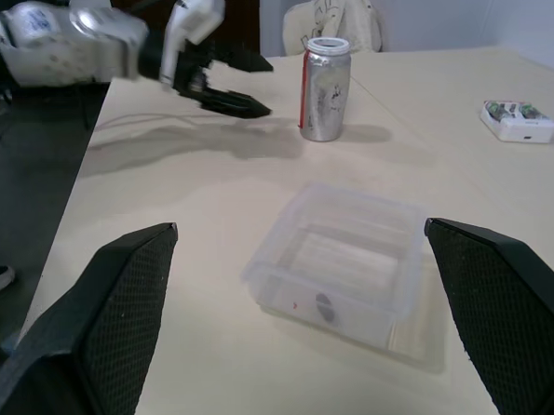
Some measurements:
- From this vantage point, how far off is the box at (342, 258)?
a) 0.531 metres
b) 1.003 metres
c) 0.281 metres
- c
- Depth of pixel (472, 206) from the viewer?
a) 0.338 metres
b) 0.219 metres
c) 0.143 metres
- a
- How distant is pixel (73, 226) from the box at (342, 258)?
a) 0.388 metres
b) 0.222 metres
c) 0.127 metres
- b
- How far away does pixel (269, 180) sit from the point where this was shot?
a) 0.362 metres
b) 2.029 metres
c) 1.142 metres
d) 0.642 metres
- a
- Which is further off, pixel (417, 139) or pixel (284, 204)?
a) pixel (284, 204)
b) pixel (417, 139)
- b
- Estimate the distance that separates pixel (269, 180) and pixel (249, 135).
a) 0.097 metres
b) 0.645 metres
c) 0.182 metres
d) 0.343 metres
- a
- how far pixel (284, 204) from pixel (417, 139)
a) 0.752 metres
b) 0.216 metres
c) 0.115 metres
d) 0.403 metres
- b
